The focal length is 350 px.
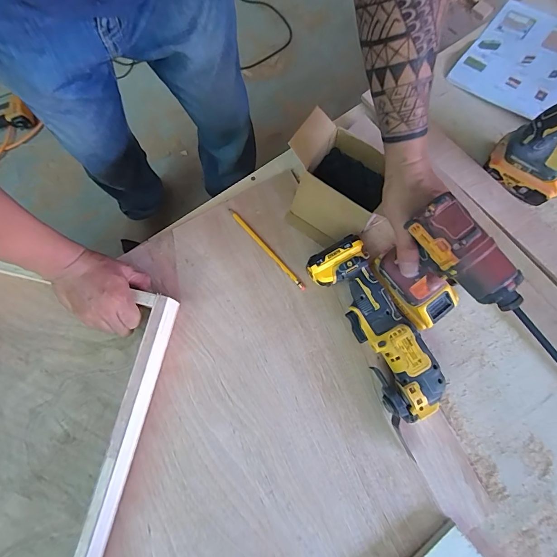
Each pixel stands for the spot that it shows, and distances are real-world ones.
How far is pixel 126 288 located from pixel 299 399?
29.8 centimetres

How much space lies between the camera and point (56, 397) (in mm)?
515

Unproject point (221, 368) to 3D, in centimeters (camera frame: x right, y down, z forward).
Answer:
(-8.7, 13.7, 52.8)

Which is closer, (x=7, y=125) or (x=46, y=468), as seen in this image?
(x=46, y=468)

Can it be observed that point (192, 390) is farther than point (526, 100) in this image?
No

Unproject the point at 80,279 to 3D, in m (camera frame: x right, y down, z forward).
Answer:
(-0.266, 0.002, 0.467)

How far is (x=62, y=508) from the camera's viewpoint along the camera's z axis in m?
0.477

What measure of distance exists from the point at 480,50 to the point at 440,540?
785 mm

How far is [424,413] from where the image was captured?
46.9cm

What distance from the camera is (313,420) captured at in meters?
0.507

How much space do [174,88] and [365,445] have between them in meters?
0.659

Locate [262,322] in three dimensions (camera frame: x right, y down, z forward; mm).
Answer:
(-24, 68, 541)

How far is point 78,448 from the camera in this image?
0.497 m

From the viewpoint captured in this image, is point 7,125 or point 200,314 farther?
point 7,125

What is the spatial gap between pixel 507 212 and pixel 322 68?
40.07 inches

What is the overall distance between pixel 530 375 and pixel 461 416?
0.403ft

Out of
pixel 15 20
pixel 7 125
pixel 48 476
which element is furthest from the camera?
pixel 7 125

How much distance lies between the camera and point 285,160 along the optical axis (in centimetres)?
60.9

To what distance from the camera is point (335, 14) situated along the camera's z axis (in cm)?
127.8

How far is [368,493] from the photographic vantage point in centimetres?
48.2

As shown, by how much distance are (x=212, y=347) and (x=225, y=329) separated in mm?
34

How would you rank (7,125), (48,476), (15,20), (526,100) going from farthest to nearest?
(7,125)
(526,100)
(48,476)
(15,20)

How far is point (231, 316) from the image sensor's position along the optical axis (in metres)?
0.545
